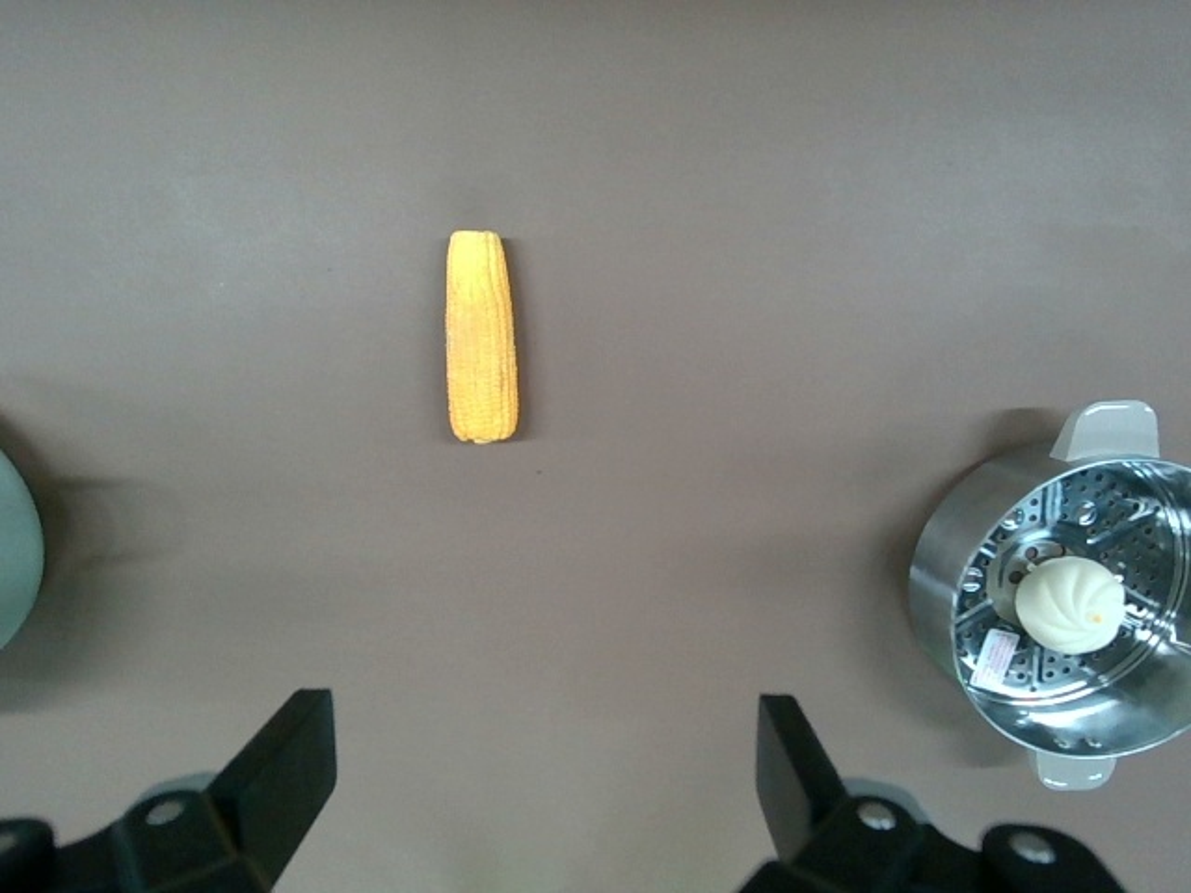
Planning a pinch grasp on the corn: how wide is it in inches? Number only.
1.8
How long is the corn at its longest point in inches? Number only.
6.0
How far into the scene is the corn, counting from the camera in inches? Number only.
20.4
